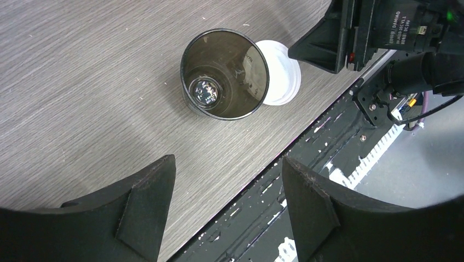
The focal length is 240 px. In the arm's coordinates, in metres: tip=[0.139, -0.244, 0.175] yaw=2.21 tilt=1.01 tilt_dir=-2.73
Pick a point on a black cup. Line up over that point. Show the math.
Black cup: at (224, 72)
Where the gripper would land: (186, 157)
Offset right in the picture ~ 0.039 m
Offset up in the picture ~ 0.106 m
Picture right, in the arm's axes = (cos(yaw), sin(yaw)) = (cos(2.21), sin(2.21)) = (-0.597, 0.803)
Picture up, in the arm's axes = (-sin(yaw), cos(yaw)) = (-0.803, -0.597)
Move = offset right * picture right + offset up * picture up = 0.039 * (-0.597, 0.803) + 0.106 * (-0.803, -0.597) = (-0.108, -0.032) m
Goal = tip + move = (0.139, -0.244) + (-0.108, -0.032) = (0.031, -0.276) m
Distance to move = sqrt((-0.108)**2 + (-0.032)**2) = 0.113 m
Lined up before moving (within 0.02 m)? 0.113 >= 0.02, so no
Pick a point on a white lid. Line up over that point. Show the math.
White lid: at (282, 65)
Where the gripper would land: (186, 157)
Offset right in the picture ~ 0.132 m
Offset up in the picture ~ 0.132 m
Picture right, in the arm's axes = (cos(yaw), sin(yaw)) = (cos(2.21), sin(2.21)) = (-0.597, 0.803)
Picture up, in the arm's axes = (-sin(yaw), cos(yaw)) = (-0.803, -0.597)
Move = offset right * picture right + offset up * picture up = 0.132 * (-0.597, 0.803) + 0.132 * (-0.803, -0.597) = (-0.185, 0.027) m
Goal = tip + move = (0.139, -0.244) + (-0.185, 0.027) = (-0.046, -0.217) m
Distance to move = sqrt((-0.185)**2 + 0.027**2) = 0.187 m
Lined up before moving (within 0.02 m)? 0.187 >= 0.02, so no
